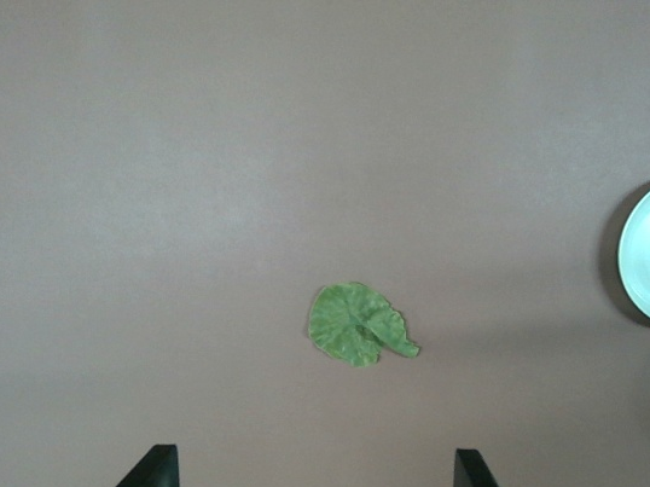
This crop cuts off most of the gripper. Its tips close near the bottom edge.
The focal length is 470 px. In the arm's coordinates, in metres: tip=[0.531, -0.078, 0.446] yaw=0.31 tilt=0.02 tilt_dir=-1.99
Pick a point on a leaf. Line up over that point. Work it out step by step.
Leaf: at (352, 323)
Going straight down, the gripper lands at: (344, 307)
Gap right in the picture ≈ 0.009 m
Gap up in the picture ≈ -0.021 m
Picture right, in the arm's axes = (cos(yaw), sin(yaw)) = (cos(0.31), sin(0.31)) = (0.952, 0.305)
Picture up, in the arm's axes = (-sin(yaw), cos(yaw)) = (-0.305, 0.952)
Move = gap right × picture right + gap up × picture up = 0.009 × (0.952, 0.305) + (-0.021) × (-0.305, 0.952) = (0.015, -0.017) m
New position = tip + move = (0.531, -0.078) + (0.015, -0.017) = (0.546, -0.095) m
Distance to move = √(0.015² + (-0.017)²) = 0.023 m
Already lined up (within 0.02 m)? 0.023 ≥ 0.02, so no
